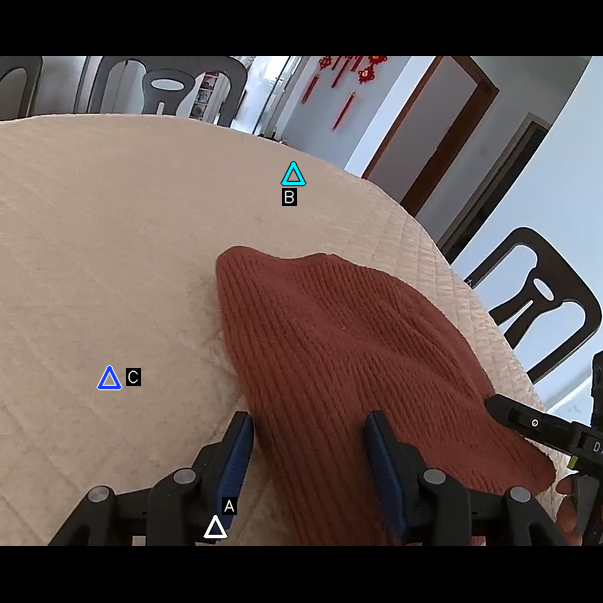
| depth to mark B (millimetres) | 497 |
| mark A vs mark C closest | mark A |
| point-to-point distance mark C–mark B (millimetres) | 457 |
